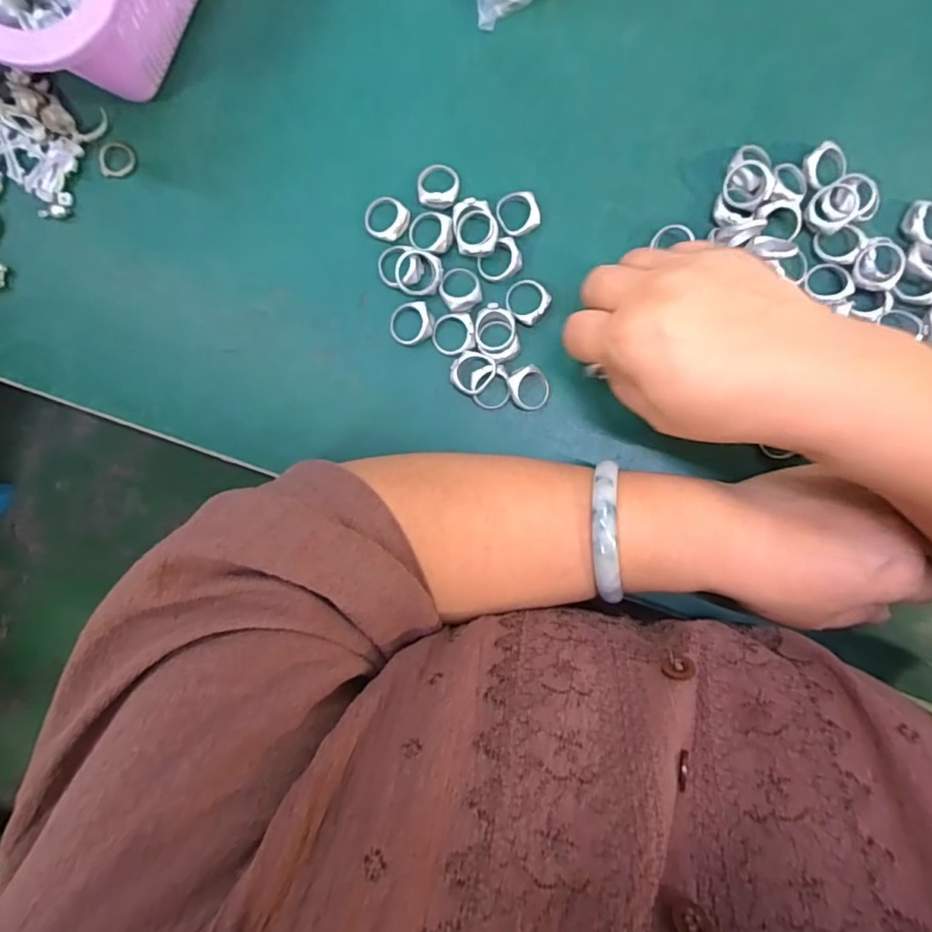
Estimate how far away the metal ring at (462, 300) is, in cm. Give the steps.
Endpoints: (437, 290), (482, 290)
Actual span ≈ 2.4 cm
Span in pixels = 482 - 437 = 45 px
Focal length ≈ 530 px
Depth = focal length · actual span / span in pixels = 530 · 2.4 / 45 = 28.3 cm
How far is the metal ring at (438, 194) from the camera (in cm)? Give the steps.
Endpoints: (438, 164), (438, 209)
Actual span ≈ 2.5 cm
Span in pixels = 209 - 164 = 45 px
Depth = focal length · actual span / span in pixels = 530 · 2.5 / 45 = 29.4 cm
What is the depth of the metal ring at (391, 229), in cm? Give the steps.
Endpoints: (363, 219), (410, 219)
Actual span ≈ 2.5 cm
Span in pixels = 410 - 363 = 47 px
Depth = focal length · actual span / span in pixels = 530 · 2.5 / 47 = 28.2 cm
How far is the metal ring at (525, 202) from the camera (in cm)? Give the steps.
Endpoints: (518, 191), (518, 237)
Actual span ≈ 2.5 cm
Span in pixels = 237 - 191 = 46 px
Depth = focal length · actual span / span in pixels = 530 · 2.5 / 46 = 28.8 cm
